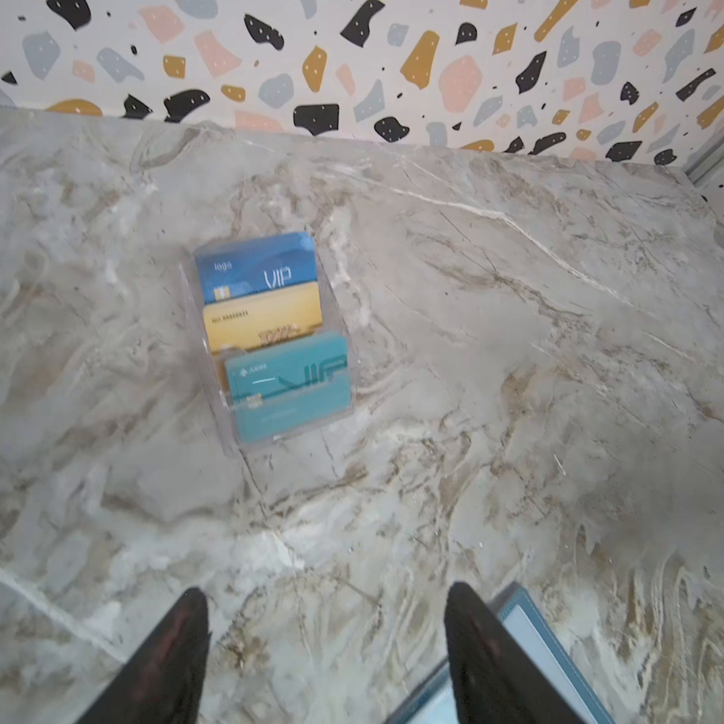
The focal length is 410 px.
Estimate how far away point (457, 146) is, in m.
0.56
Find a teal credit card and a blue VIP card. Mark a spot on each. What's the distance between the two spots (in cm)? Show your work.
Teal credit card: at (290, 385), depth: about 29.1 cm
Blue VIP card: at (245, 267), depth: about 28.8 cm
Gap in the image plane: about 8.4 cm
Depth gap = 29.1 - 28.8 = 0.3 cm
Distance = sqrt(gap in the image plane^2 + depth gap^2) = sqrt(8.4^2 + 0.3^2) = 8.4 cm
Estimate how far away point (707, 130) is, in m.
0.63
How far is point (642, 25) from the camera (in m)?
0.48
